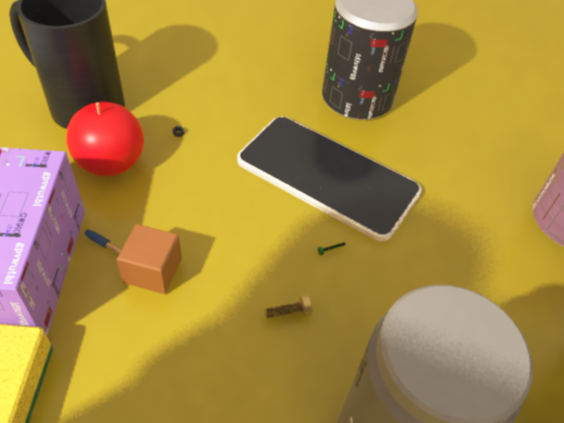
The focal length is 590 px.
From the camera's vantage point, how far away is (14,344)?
38.1cm

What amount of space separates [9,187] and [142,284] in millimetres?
116

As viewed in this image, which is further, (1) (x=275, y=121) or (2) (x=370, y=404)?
(1) (x=275, y=121)

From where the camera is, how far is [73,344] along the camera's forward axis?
16.41 inches

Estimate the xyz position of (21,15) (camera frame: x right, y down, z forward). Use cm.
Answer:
(-20.9, -15.8, 47.0)

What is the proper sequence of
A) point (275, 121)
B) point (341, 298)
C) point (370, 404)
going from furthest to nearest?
point (275, 121)
point (341, 298)
point (370, 404)

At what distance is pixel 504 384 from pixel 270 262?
0.786ft

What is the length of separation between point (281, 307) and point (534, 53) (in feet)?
1.491

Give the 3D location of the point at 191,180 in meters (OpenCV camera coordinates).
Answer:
(-0.080, -0.027, 0.520)

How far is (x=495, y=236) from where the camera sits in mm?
502

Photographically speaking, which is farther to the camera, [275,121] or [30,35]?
[275,121]

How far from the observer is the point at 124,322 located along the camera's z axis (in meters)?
0.430

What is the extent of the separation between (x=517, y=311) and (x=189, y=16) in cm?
47.5

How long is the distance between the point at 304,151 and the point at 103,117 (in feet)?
0.586

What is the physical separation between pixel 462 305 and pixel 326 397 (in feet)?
0.514

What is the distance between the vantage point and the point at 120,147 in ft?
1.577

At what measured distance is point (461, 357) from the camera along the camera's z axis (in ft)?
0.875

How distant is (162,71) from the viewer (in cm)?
61.2

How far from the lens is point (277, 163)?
529mm

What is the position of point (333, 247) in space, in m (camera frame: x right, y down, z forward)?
(0.042, 0.029, 0.479)

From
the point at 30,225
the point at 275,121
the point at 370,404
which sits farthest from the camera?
the point at 275,121

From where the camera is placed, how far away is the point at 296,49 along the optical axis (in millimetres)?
651

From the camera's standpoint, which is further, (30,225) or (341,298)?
(341,298)
